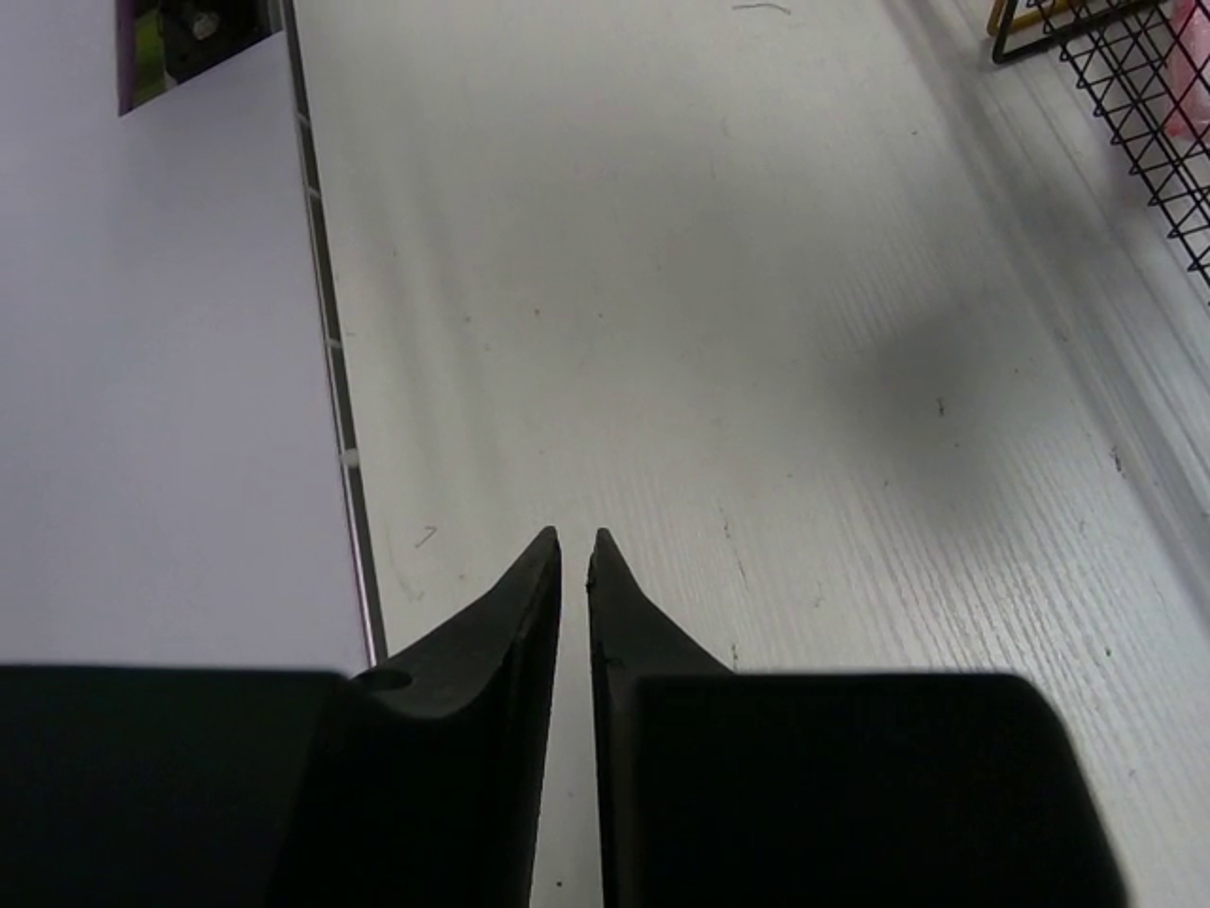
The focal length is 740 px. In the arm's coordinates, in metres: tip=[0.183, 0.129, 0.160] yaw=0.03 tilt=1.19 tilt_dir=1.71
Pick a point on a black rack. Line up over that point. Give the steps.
Black rack: at (1120, 46)
Going straight down, the gripper lands at: (690, 613)
Offset right in the image ~ 0.183 m
Offset up in the image ~ 0.221 m
Image right, in the arm's axes = (cos(yaw), sin(yaw)) = (cos(0.03), sin(0.03)) = (1.000, 0.030)
Image up, in the arm's axes = (-sin(yaw), cos(yaw)) = (-0.030, 1.000)
Move = offset right * image right + offset up * image up = 0.183 * (1.000, 0.030) + 0.221 * (-0.030, 1.000) = (0.176, 0.226) m
New position = tip + move = (0.183, 0.129) + (0.176, 0.226) = (0.359, 0.355) m
Length of the move = sqrt(0.176**2 + 0.226**2) = 0.286 m
Already lined up (within 0.02 m)? 0.286 >= 0.02, so no
